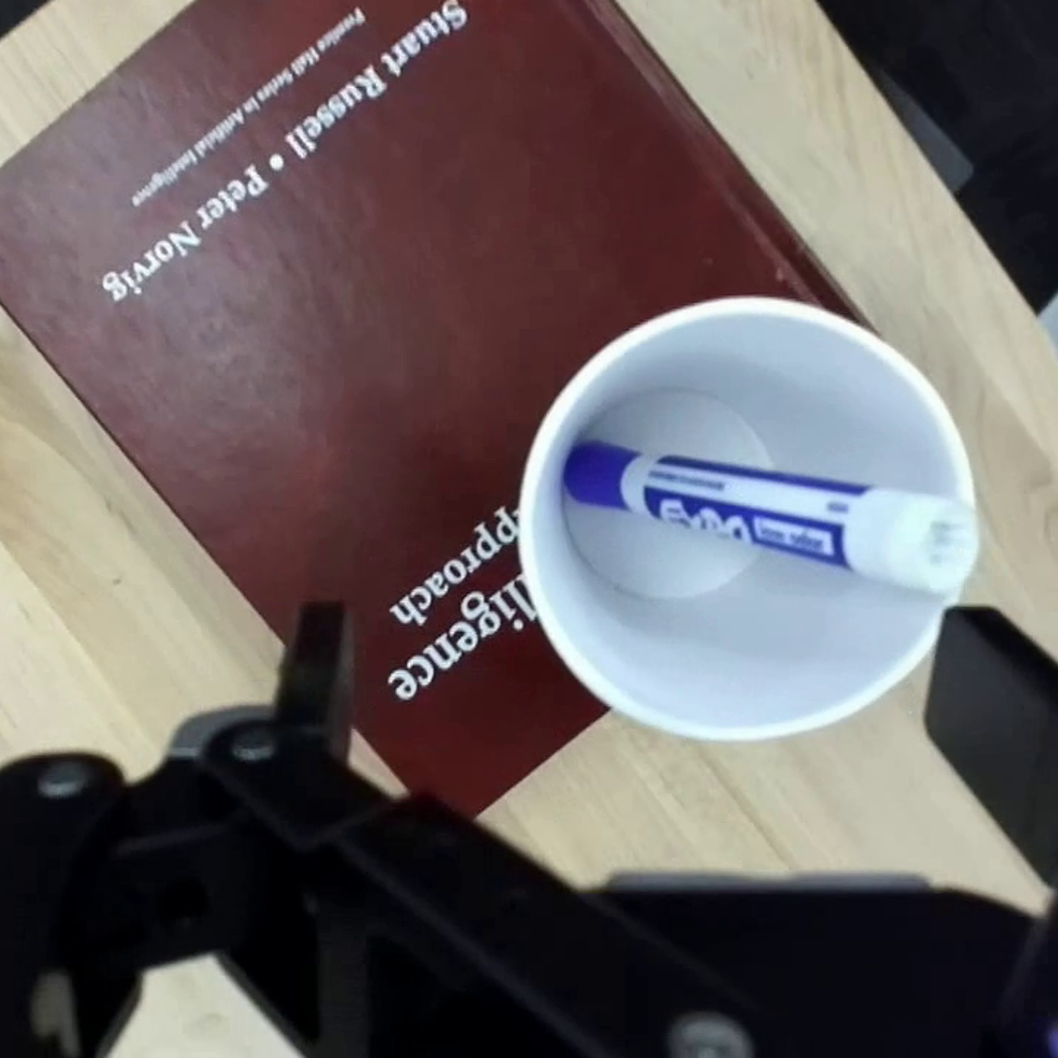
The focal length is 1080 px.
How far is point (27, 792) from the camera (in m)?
0.104
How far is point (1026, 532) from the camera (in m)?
0.353
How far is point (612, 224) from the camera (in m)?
0.313
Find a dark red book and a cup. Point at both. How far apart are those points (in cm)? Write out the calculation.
Dark red book: at (319, 325), depth: about 31.9 cm
Cup: at (744, 670), depth: about 23.6 cm
Gap in the image plane: about 13.8 cm
Depth gap = 31.9 - 23.6 = 8.3 cm
Total distance = sqrt(gap in the image plane^2 + depth gap^2) = sqrt(13.8^2 + 8.3^2) = 16.1 cm
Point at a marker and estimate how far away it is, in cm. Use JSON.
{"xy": [723, 507], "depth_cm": 21.4}
